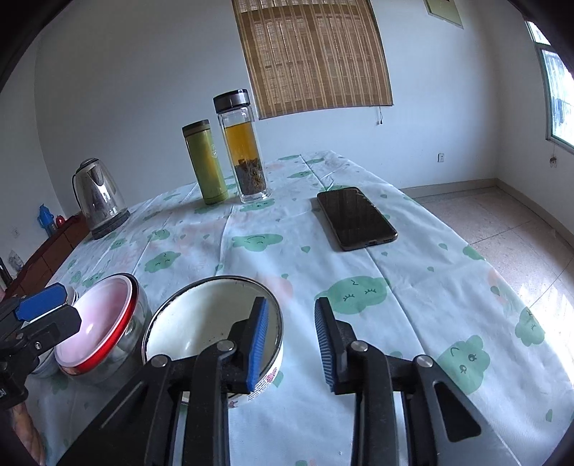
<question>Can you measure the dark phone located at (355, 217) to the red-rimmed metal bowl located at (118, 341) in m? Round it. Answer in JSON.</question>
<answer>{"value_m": 0.30}</answer>
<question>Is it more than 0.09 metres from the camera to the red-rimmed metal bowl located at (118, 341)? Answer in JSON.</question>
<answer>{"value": true}</answer>
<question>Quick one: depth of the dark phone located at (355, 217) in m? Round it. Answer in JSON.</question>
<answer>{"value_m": 0.29}</answer>
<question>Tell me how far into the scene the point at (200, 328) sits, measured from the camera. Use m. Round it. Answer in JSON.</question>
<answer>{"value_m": 0.17}</answer>
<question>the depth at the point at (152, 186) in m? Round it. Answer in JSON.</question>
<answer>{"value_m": 1.65}</answer>
